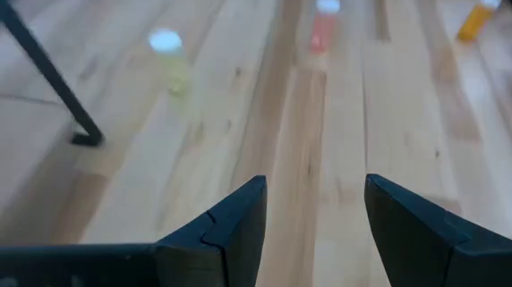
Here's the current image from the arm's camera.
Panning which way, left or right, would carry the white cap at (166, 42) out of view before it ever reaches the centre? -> Right
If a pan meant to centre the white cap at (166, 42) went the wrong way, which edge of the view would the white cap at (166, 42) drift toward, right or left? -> Left
